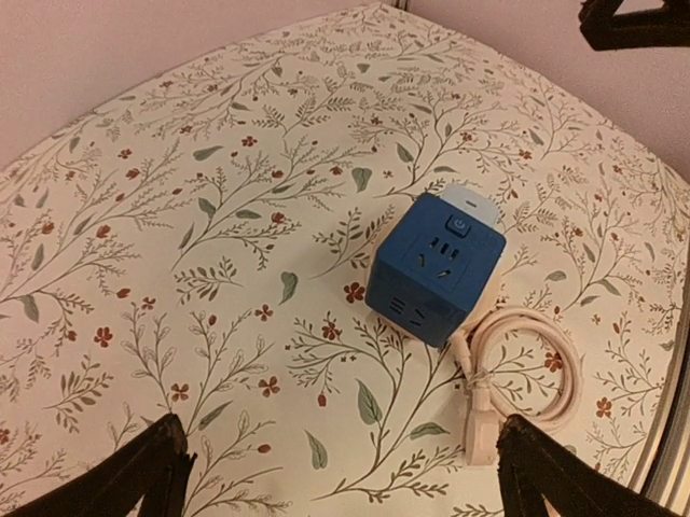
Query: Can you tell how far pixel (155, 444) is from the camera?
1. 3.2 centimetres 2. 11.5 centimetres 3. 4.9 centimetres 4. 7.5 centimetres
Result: 4. 7.5 centimetres
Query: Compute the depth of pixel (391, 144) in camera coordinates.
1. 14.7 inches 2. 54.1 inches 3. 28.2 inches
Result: 1. 14.7 inches
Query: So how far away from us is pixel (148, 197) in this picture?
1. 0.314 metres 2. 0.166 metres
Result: 1. 0.314 metres
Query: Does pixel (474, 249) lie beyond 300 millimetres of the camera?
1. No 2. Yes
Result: 1. No
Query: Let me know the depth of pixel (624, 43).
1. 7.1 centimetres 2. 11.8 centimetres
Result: 2. 11.8 centimetres
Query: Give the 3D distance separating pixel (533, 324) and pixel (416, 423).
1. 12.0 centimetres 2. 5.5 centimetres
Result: 1. 12.0 centimetres
